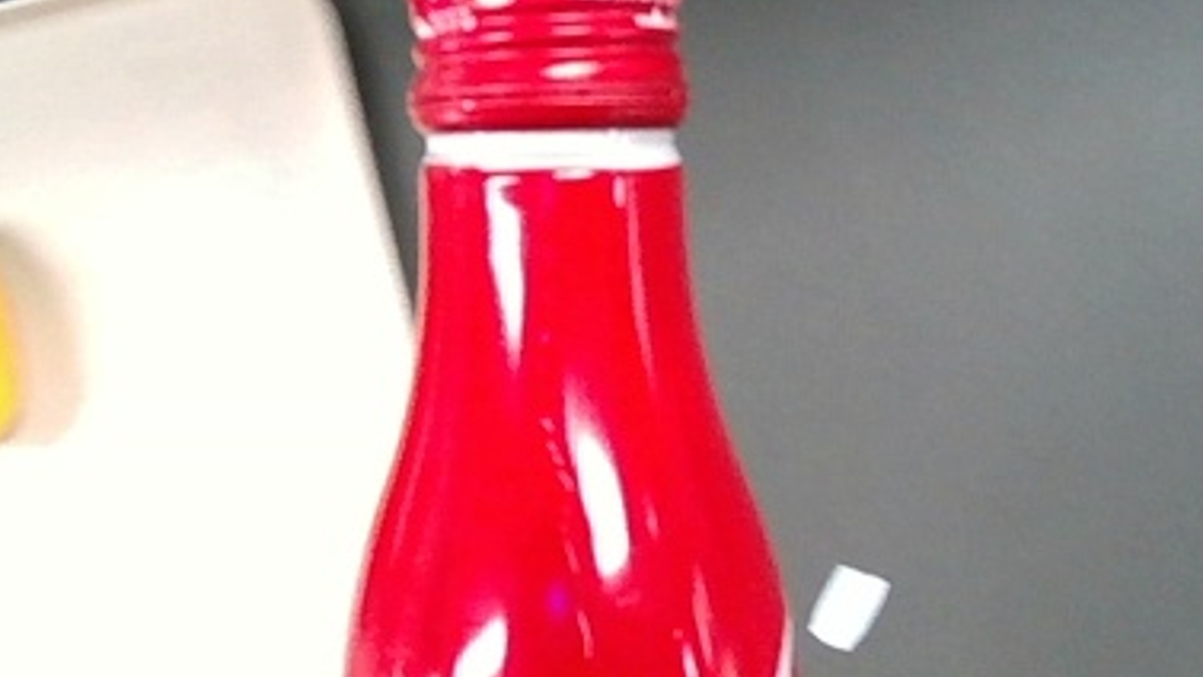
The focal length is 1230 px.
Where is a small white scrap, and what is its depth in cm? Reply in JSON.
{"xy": [853, 598], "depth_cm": 44.7}
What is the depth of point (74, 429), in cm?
43.3
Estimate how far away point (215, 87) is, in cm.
42.4
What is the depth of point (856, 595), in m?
0.446
